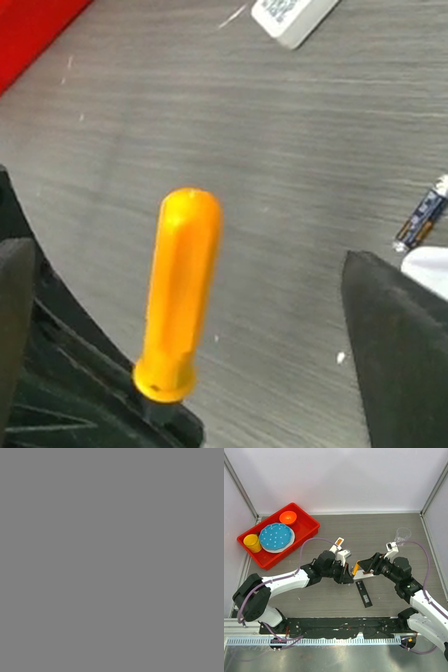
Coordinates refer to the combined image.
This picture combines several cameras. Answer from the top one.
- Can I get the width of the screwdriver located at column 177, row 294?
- 1.6cm.
